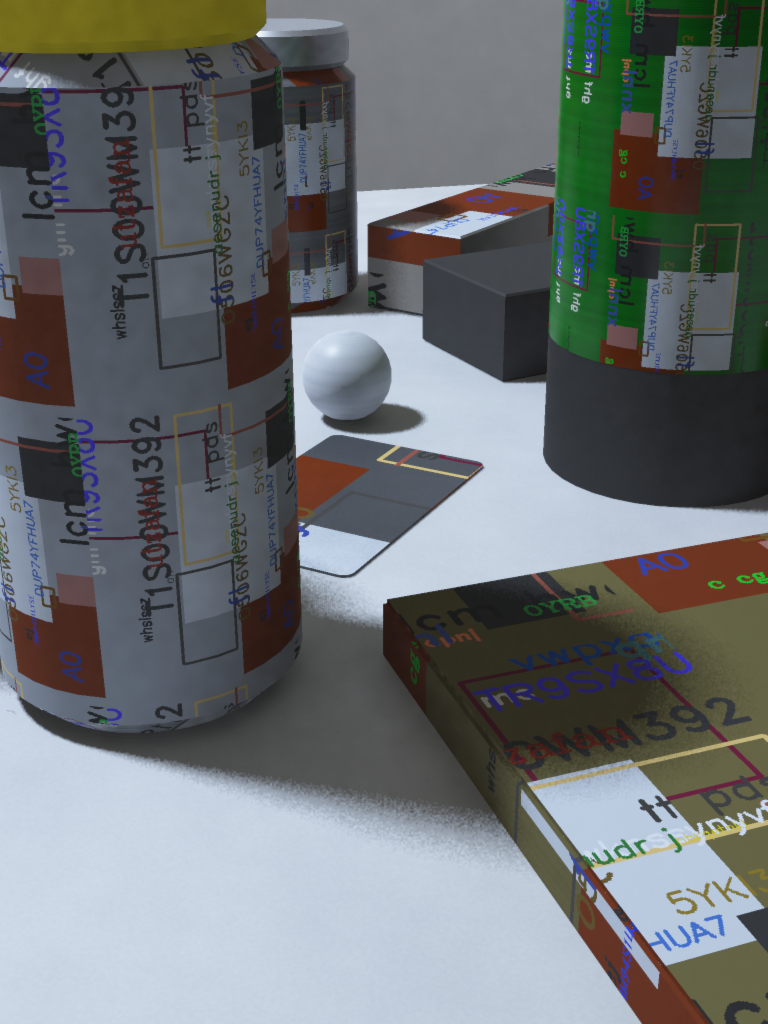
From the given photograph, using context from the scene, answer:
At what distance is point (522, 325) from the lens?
0.485m

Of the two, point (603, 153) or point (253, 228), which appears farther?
point (603, 153)

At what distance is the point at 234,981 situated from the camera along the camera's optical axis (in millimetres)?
224

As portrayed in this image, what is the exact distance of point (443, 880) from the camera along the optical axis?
0.246 m

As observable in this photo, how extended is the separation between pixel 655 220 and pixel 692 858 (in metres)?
0.190

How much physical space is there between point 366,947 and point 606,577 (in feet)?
0.397

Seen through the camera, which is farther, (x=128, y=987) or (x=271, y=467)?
(x=271, y=467)

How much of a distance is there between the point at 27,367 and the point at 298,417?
0.694 ft

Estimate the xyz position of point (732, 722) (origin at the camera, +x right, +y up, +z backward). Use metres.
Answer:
(0.068, -0.041, -0.266)

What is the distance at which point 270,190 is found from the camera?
258mm

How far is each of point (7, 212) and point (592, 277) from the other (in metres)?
0.186

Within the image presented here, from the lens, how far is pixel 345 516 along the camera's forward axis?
1.265 feet

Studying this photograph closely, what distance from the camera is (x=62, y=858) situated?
0.252 metres

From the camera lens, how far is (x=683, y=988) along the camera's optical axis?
20.2cm

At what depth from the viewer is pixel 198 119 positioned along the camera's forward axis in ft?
0.780

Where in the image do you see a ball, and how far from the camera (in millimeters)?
[346, 375], 438 millimeters

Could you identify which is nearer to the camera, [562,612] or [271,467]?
[271,467]

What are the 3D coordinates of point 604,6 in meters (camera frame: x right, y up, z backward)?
(0.056, 0.129, -0.350)
